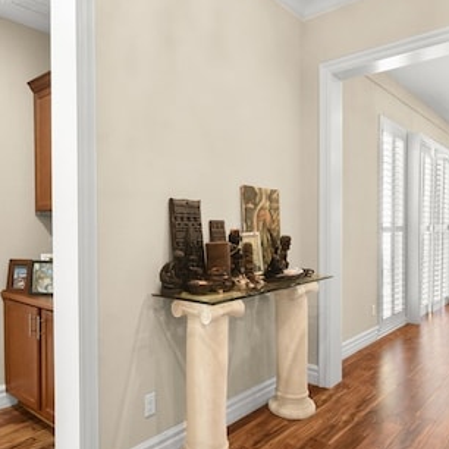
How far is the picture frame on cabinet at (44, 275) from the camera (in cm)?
274.4
